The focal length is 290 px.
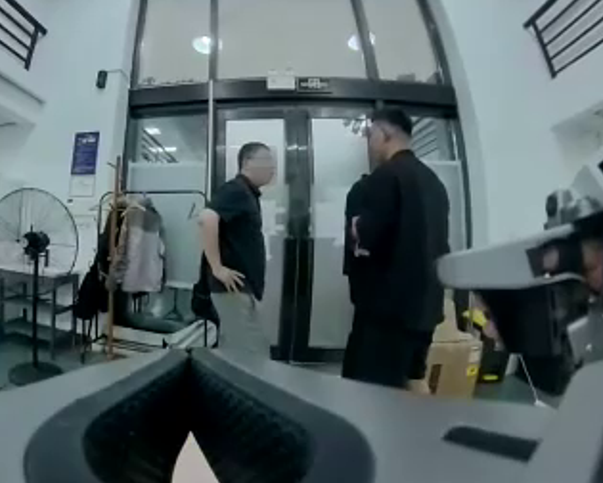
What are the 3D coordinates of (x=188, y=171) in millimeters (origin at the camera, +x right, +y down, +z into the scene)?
(-1077, -693, 2638)

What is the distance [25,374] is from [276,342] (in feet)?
7.012

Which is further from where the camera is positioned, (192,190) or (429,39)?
(429,39)

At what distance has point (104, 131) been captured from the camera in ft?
7.147

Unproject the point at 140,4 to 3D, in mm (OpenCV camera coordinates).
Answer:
(-1717, -2943, 2485)

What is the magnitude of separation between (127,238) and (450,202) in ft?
10.510

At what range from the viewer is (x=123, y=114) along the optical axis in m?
2.382

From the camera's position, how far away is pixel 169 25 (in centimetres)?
262.0

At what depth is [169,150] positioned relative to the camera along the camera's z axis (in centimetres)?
261.3

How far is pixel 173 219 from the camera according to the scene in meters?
2.557

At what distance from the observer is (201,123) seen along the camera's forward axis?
2664mm

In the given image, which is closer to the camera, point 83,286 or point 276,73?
point 83,286

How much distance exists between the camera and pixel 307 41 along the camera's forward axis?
2894 mm

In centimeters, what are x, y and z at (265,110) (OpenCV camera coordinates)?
(-30.1, -129.7, 272.8)

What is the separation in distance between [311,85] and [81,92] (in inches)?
94.41

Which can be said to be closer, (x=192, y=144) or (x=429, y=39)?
(x=192, y=144)

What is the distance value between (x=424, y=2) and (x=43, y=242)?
15.995 ft

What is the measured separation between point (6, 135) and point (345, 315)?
4144mm

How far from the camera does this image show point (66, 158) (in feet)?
6.888

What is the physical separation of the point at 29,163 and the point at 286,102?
280.3cm

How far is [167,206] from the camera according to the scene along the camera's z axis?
254.2 centimetres
